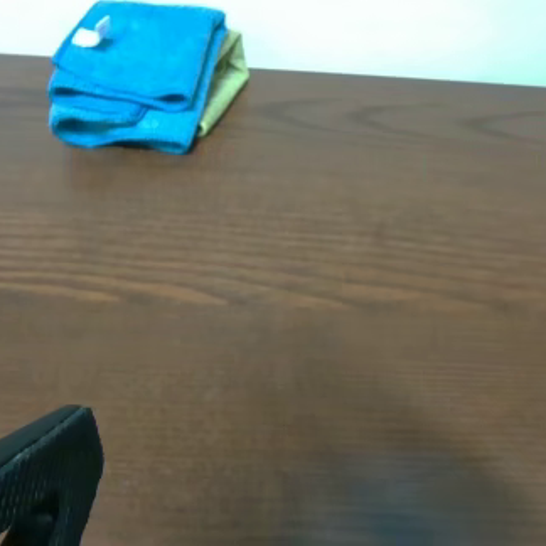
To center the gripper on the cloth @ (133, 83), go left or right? Left.
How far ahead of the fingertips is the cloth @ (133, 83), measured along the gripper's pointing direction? 37.6 centimetres.
